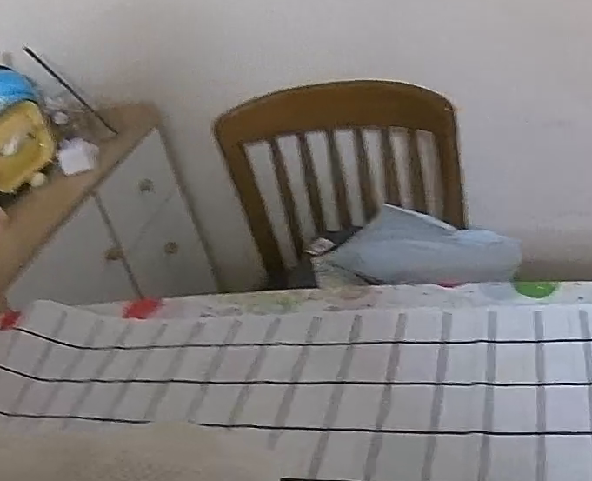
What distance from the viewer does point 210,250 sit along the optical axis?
1.424m

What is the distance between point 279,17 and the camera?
1.146 meters

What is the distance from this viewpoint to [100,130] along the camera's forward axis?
1.201 m

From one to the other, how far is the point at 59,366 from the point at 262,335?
0.694ft

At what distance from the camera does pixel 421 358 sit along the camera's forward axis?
499 millimetres

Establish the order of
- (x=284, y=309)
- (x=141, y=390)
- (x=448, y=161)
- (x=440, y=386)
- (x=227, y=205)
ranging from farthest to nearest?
(x=227, y=205) > (x=448, y=161) > (x=284, y=309) > (x=141, y=390) > (x=440, y=386)

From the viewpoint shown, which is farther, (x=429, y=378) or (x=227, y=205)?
(x=227, y=205)

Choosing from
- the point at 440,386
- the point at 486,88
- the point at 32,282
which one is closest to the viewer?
the point at 440,386

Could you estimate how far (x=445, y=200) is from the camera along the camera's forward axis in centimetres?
106.9

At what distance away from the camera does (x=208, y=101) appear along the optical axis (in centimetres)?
125.6

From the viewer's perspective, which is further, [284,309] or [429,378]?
[284,309]

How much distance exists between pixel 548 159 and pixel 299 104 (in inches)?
18.88

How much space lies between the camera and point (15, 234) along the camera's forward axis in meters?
0.912

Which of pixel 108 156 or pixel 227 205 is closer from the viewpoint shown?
pixel 108 156

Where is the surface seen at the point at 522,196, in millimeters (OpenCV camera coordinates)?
(444, -100, 1220)

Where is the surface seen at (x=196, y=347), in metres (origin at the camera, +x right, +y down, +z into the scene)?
(-0.091, 0.098, 0.583)

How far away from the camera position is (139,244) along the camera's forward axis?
3.731ft

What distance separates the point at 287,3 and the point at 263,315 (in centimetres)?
73.2

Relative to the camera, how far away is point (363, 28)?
3.706 feet

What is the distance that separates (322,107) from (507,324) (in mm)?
689

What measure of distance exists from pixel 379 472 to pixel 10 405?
0.369m

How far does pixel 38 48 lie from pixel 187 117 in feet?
1.158

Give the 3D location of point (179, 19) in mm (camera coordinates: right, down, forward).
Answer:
(-207, -429, 1179)
